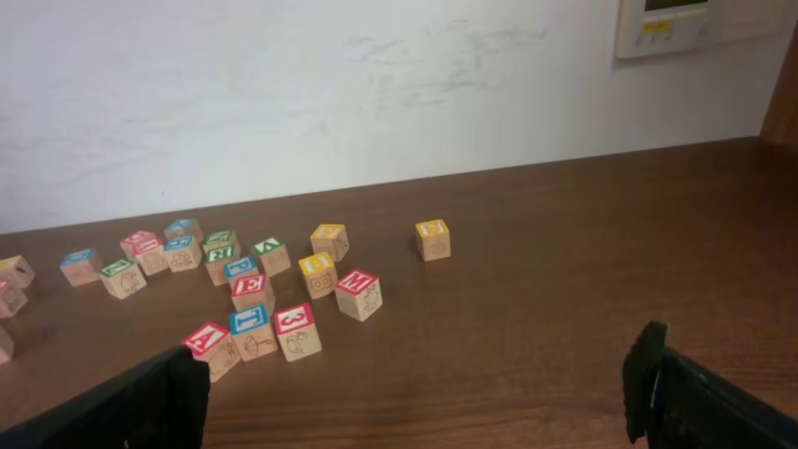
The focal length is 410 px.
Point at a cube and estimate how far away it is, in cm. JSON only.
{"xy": [253, 336], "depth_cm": 33.0}
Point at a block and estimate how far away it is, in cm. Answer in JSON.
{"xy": [297, 334], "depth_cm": 32.5}
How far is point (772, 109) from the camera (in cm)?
60.1
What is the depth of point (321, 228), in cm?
46.1
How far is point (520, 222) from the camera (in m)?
0.481
